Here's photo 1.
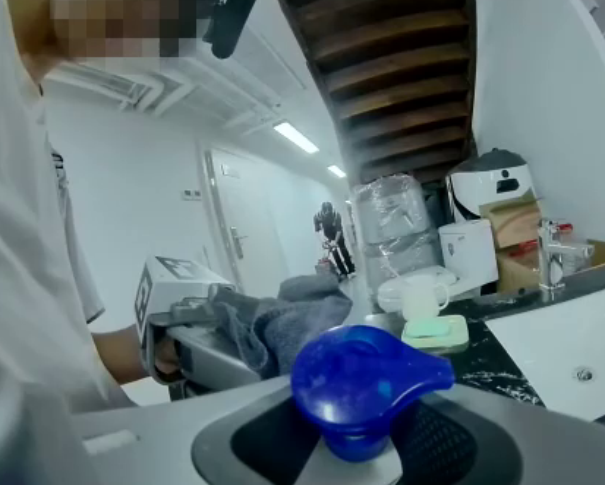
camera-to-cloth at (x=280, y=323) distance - 4.9 inches
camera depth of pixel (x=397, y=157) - 88.3 inches
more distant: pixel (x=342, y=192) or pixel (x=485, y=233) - pixel (x=342, y=192)
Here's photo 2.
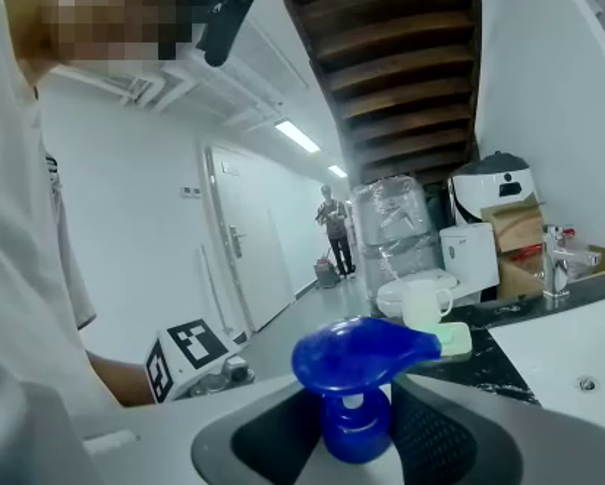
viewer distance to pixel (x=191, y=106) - 83.5 inches
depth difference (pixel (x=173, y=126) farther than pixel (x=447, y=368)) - 65.8 inches
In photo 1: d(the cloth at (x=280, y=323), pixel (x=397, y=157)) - 100.8 inches
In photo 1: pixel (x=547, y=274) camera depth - 12.0 inches
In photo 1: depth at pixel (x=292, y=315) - 5.0 inches
